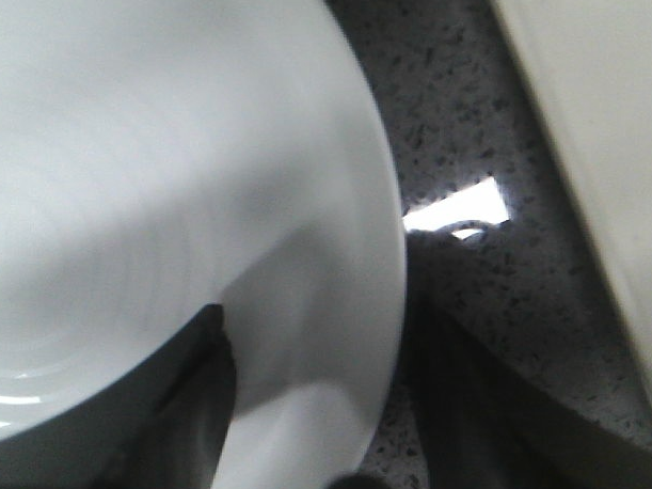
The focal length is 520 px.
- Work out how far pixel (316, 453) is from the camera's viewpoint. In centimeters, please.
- Seen from the camera, pixel (316, 453) lies at a depth of 12.2 cm.
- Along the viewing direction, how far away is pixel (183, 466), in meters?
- Pixel (183, 466) is at a depth of 0.090 m.
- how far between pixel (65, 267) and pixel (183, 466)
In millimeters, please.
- Going straight from pixel (65, 267) to pixel (183, 466) covers 55 mm.
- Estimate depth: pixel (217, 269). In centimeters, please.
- Seen from the camera, pixel (217, 269) lies at a depth of 11.8 cm.
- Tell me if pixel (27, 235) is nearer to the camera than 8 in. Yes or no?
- Yes
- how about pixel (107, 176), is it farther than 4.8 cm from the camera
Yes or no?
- Yes
